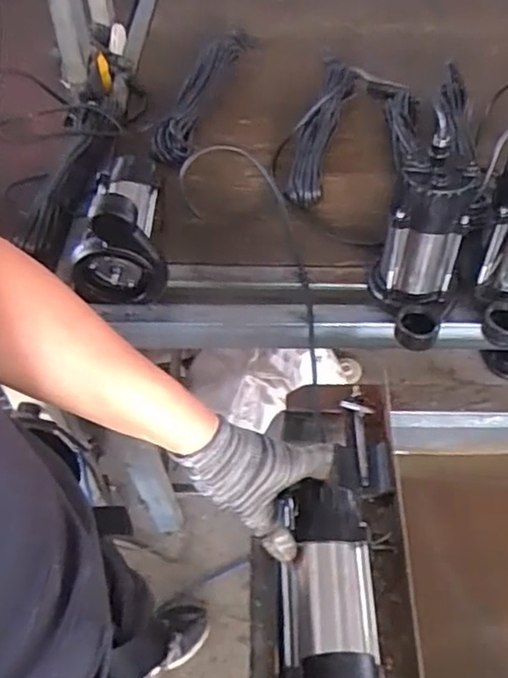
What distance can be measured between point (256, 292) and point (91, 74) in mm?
475

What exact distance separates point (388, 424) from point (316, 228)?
1.147 feet

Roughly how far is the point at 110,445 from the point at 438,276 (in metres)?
0.666

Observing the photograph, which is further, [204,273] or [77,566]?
[204,273]

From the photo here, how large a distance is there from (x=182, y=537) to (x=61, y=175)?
84.2 cm

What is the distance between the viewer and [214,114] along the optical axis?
3.591ft

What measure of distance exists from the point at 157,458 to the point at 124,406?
0.726m

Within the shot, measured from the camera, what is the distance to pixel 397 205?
71.6 cm

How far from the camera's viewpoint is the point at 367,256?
0.895m

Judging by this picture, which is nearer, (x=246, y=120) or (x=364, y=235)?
(x=364, y=235)

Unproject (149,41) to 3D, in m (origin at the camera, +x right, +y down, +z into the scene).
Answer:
(-0.213, -0.620, 1.344)

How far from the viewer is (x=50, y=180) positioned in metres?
1.035

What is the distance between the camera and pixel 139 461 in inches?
46.87

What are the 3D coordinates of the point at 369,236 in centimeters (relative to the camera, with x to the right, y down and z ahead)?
(17.2, -14.9, 90.9)

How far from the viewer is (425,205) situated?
27.14 inches

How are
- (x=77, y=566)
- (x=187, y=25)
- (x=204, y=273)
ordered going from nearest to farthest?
1. (x=77, y=566)
2. (x=204, y=273)
3. (x=187, y=25)

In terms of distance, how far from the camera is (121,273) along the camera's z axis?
2.717ft

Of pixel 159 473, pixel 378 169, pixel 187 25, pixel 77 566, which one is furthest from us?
pixel 187 25

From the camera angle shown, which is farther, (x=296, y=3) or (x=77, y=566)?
(x=296, y=3)

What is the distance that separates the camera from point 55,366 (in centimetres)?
47.4

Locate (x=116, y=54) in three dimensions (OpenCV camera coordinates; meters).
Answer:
(-0.249, -0.521, 1.186)

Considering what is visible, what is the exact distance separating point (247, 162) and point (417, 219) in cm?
37.5

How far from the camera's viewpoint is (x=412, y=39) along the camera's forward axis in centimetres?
128.6
